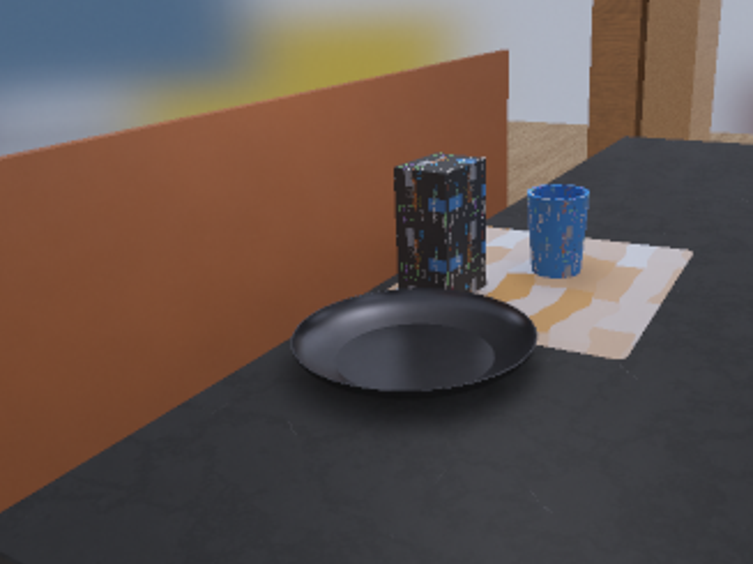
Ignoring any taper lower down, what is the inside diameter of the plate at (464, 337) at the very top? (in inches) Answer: Around 10 in.
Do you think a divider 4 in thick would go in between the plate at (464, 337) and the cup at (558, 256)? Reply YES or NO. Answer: YES.
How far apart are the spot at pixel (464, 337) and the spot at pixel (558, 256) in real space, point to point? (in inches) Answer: Around 9 in.
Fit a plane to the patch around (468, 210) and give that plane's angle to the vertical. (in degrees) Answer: Around 0 degrees.
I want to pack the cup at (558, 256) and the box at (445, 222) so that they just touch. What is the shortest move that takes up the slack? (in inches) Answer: Around 3 in.
